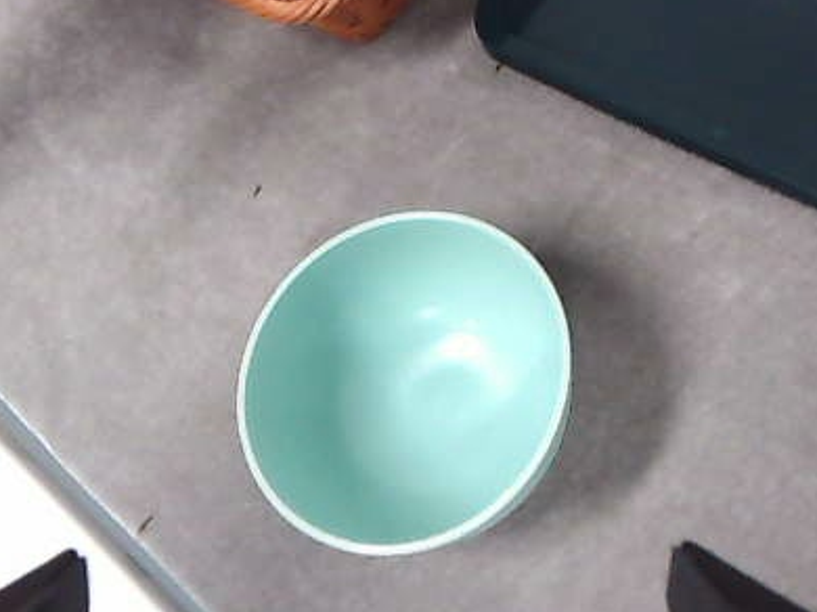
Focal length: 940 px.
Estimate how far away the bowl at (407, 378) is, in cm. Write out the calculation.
True span ≈ 12.3 cm
Edge pixels: (403, 214), (403, 552)
Span in pixels = 552 - 214 = 338 px
Distance from the camera = focal length · true span / span in pixels = 940 · 12.3 / 338 = 34.2 cm
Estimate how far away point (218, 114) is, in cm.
46.4
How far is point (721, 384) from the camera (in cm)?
32.8
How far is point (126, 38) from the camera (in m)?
0.508
